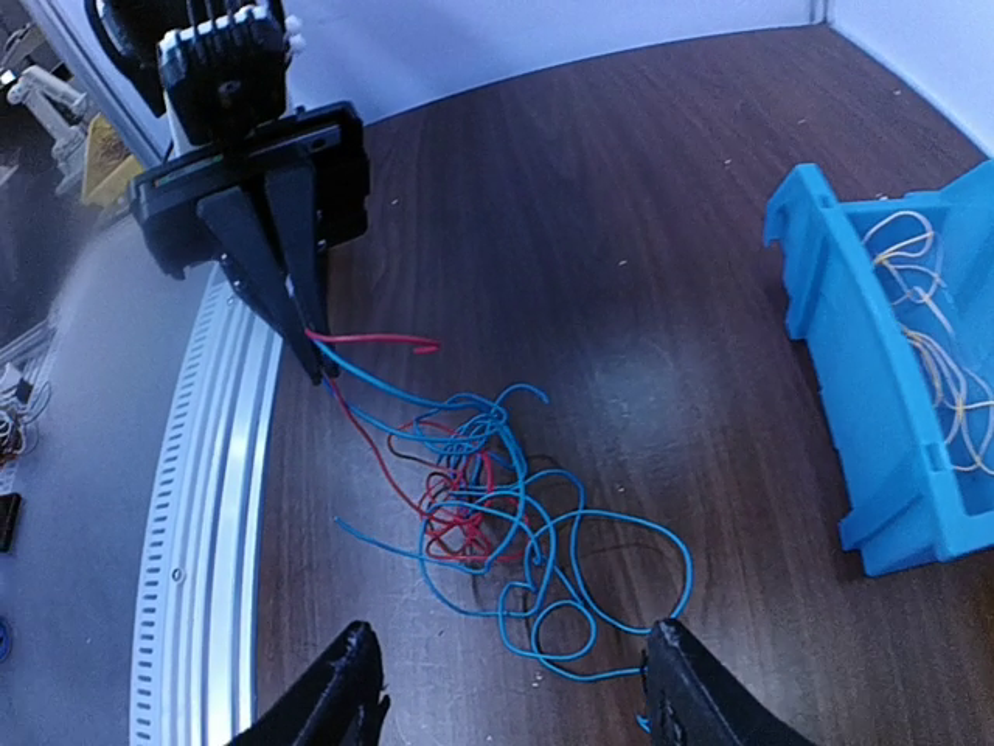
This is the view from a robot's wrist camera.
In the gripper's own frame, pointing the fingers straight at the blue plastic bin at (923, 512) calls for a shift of 6.3 inches right and 1.0 inches down.
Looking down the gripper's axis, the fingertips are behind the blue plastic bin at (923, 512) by 2.2 inches.
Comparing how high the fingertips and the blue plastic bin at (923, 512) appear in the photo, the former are lower.
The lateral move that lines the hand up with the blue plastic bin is 6.3 inches right.
